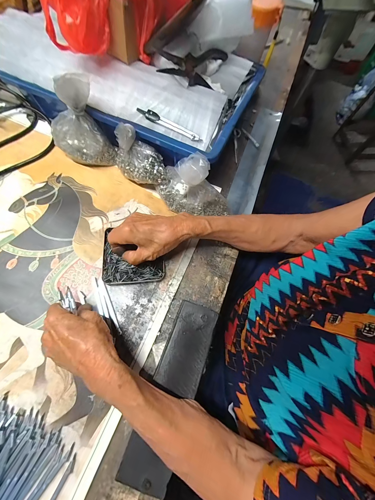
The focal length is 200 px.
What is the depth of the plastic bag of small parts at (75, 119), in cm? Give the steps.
Opposite edges: (60, 75), (96, 166)
Actual span ≈ 16.6 cm
Apparent span = √((96 - 60)² + (166 - 75)²) = 98 px
Distance from the camera = focal length × actual span / apparent span = 200 × 16.6 / 98 = 33.9 cm
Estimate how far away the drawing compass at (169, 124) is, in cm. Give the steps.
Opposite edges: (136, 108), (199, 141)
Actual span ≈ 11.7 cm
Apparent span = √((199 - 136)² + (141 - 108)²) = 71 px
Distance from the camera = focal length × actual span / apparent span = 200 × 11.7 / 71 = 33.0 cm
